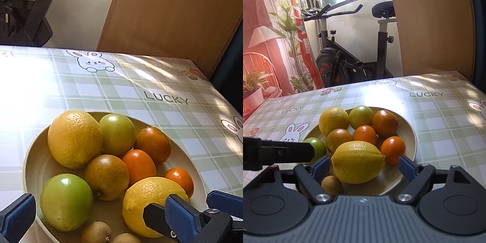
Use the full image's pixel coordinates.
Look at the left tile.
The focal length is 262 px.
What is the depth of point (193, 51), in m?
0.606
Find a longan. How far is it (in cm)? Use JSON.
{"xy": [95, 236], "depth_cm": 20.3}
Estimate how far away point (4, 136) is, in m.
0.281
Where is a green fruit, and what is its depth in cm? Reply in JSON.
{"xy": [66, 200], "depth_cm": 20.0}
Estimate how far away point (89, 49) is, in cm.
133.4
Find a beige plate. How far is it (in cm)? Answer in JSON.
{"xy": [34, 165], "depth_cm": 24.4}
